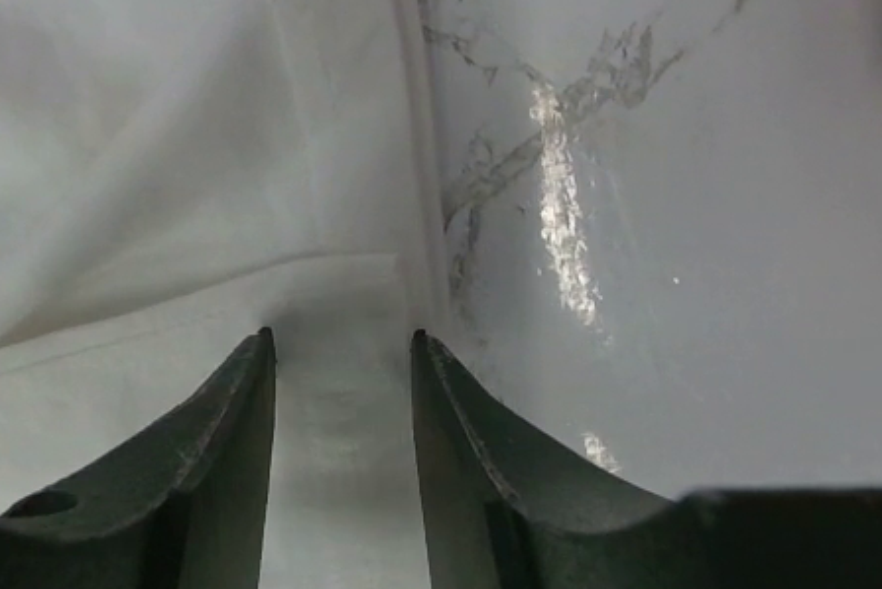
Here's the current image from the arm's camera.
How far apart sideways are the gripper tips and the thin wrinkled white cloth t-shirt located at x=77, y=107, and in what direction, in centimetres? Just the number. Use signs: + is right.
-5.2

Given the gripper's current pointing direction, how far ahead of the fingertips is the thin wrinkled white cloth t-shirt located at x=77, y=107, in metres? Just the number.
0.038

